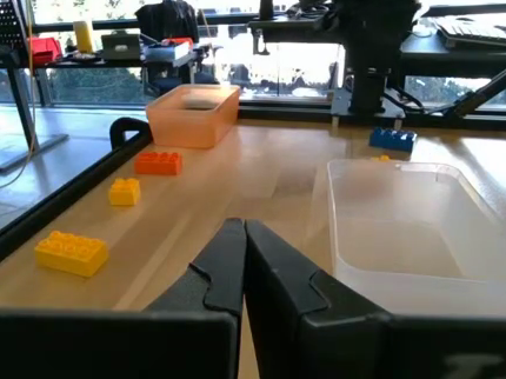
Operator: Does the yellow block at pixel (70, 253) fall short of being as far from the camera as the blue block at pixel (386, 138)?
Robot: yes
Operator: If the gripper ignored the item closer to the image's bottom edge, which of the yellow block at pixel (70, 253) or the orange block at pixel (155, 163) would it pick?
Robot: the orange block
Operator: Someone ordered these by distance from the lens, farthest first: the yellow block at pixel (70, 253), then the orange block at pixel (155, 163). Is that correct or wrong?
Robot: wrong
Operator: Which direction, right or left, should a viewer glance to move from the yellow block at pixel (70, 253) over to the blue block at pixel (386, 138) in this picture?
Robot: right
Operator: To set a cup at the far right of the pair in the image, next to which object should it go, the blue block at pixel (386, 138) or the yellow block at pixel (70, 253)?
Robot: the blue block
